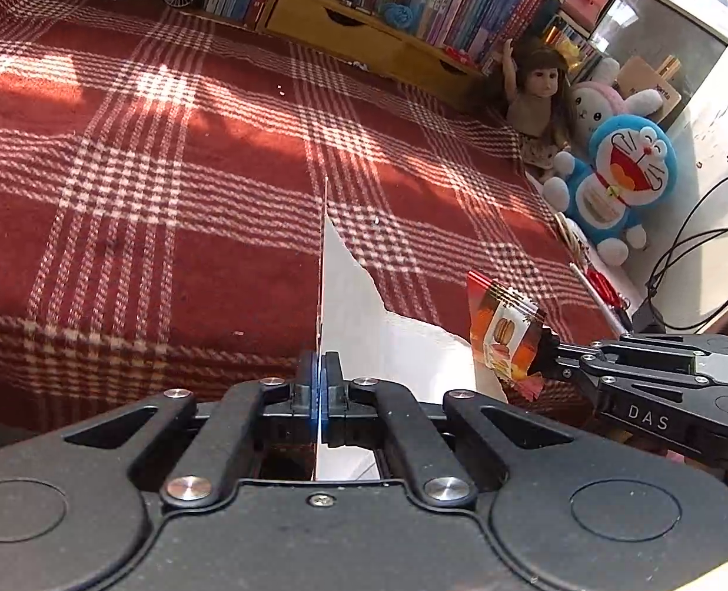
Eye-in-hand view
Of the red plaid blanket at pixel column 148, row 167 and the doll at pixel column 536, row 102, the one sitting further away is the doll.
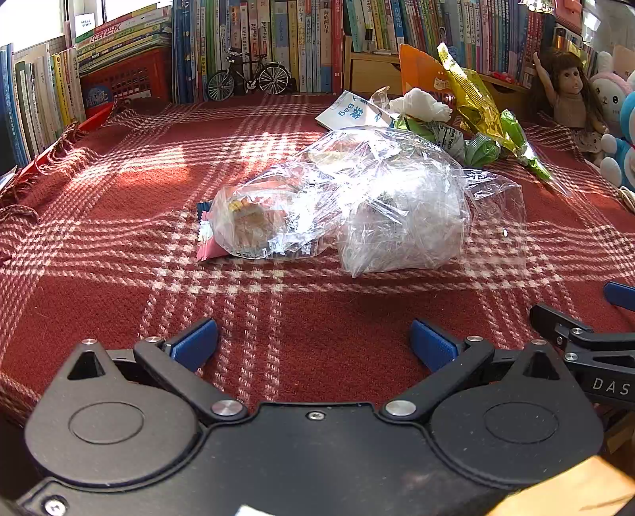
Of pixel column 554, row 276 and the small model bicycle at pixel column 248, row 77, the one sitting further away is the small model bicycle at pixel column 248, row 77.
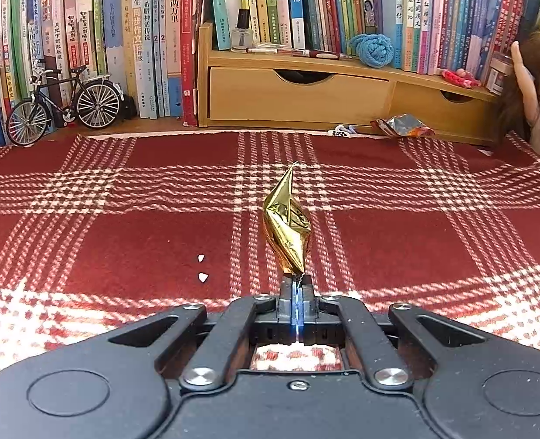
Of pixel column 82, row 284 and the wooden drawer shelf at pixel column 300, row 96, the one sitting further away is the wooden drawer shelf at pixel column 300, row 96.
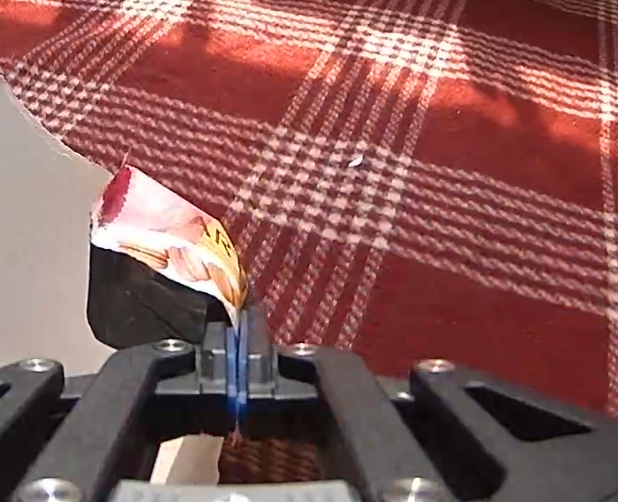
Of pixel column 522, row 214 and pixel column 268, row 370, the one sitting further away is pixel column 522, row 214.
